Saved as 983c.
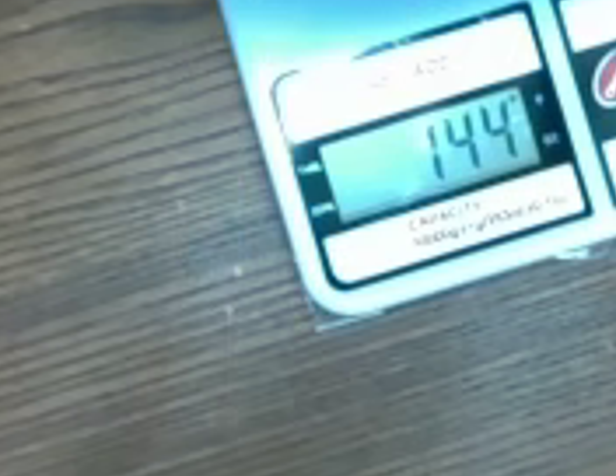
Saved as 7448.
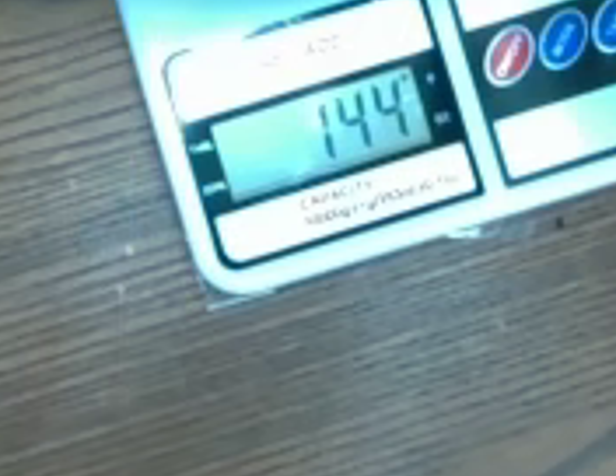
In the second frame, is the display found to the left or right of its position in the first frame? Left
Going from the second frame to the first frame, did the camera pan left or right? Left
